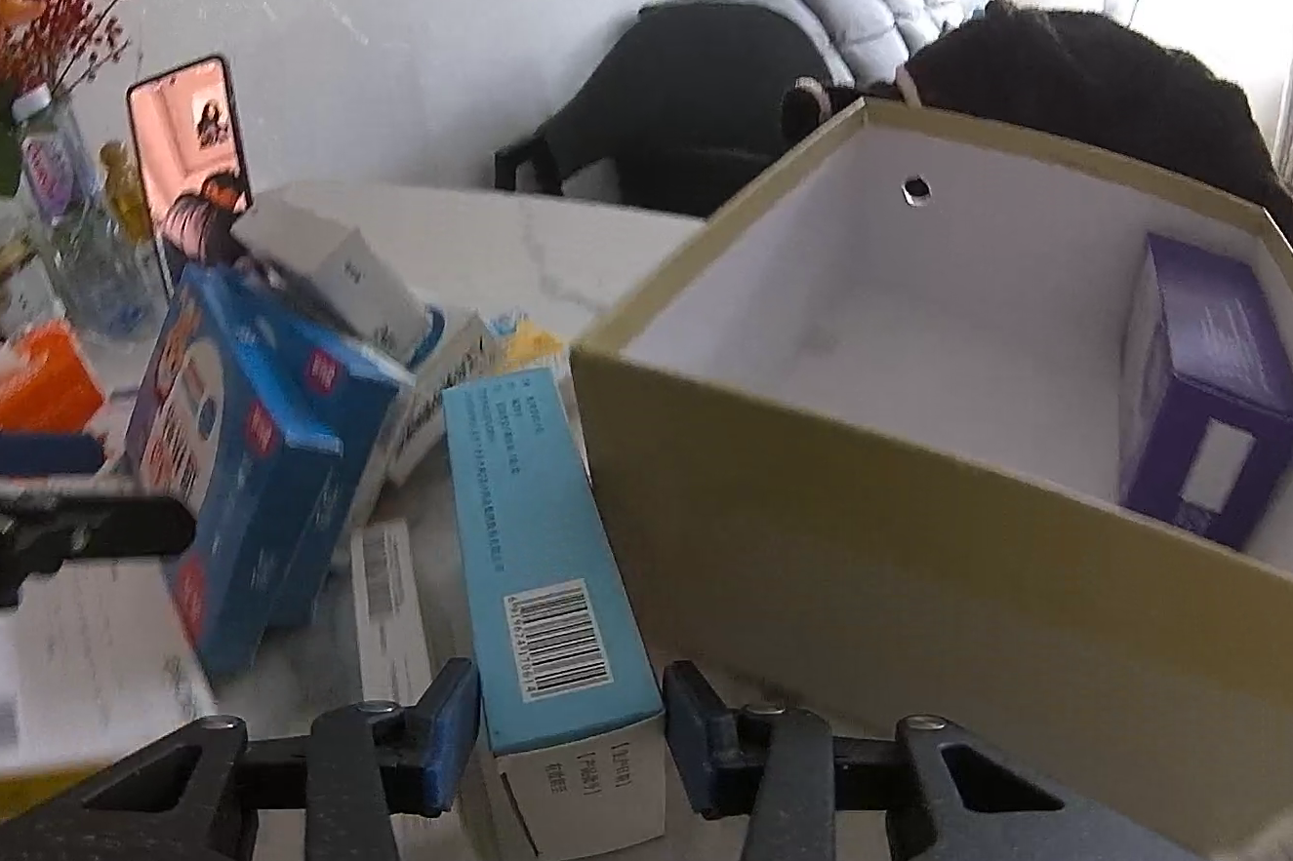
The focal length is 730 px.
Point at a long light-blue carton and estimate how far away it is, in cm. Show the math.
Pixel: (546, 572)
Opposite edges: (469, 624), (629, 604)
Size in the image = √((629 - 469)² + (624 - 604)²) = 161 px
Actual size ≈ 3.3 cm
Depth = focal length × actual size / size in the image = 730 × 3.3 / 161 = 15.0 cm
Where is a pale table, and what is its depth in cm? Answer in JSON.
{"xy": [468, 231], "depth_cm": 54.3}
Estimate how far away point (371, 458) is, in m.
0.269
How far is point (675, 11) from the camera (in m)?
0.942
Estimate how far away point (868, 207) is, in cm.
36.7
